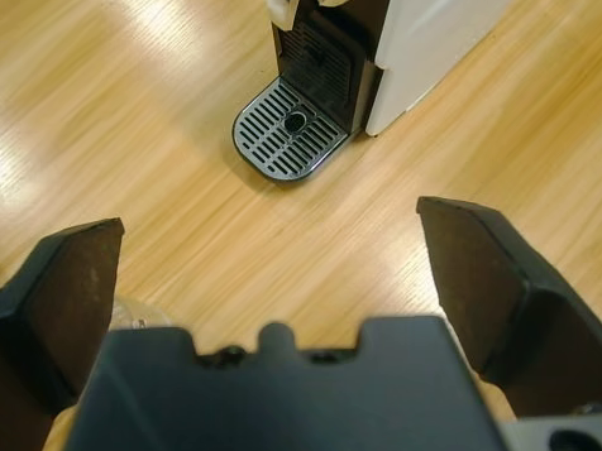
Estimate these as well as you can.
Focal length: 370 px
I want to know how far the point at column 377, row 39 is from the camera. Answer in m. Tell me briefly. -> About 0.221 meters.
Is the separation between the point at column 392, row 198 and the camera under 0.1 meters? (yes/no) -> No
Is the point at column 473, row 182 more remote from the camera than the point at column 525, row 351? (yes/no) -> Yes
